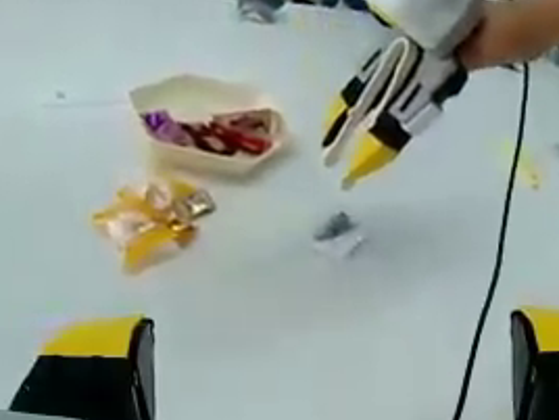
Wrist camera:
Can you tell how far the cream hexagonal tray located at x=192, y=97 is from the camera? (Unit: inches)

23.5 in

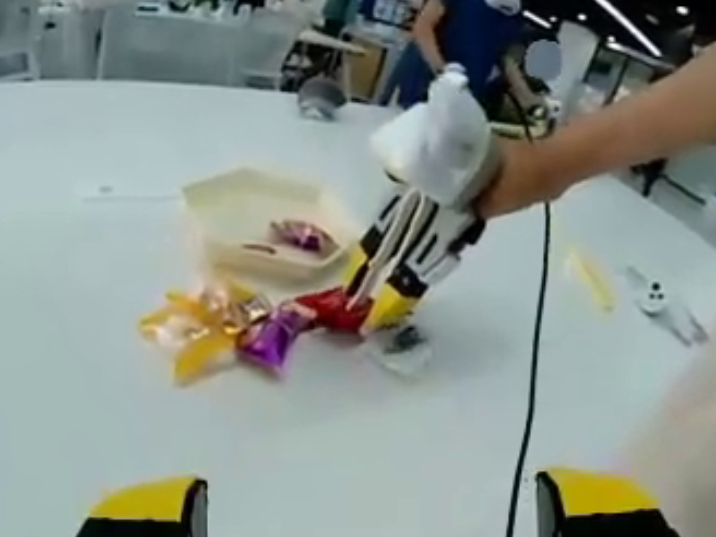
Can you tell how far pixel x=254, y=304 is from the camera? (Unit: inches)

15.8 in

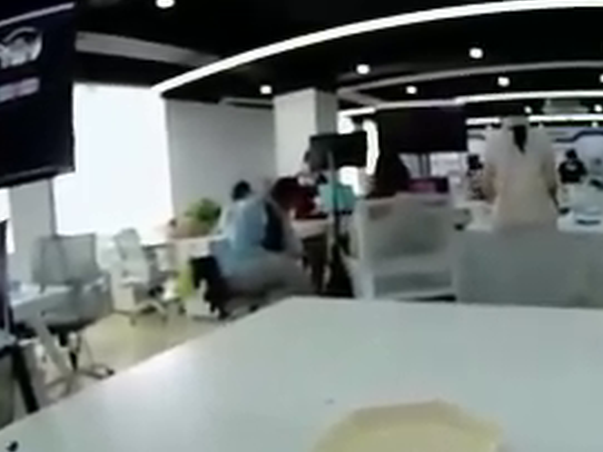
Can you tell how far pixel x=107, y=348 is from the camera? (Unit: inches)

139.9 in

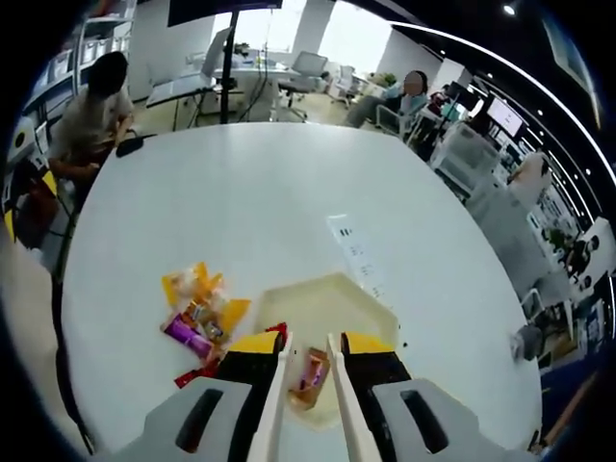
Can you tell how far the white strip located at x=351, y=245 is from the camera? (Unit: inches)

14.4 in

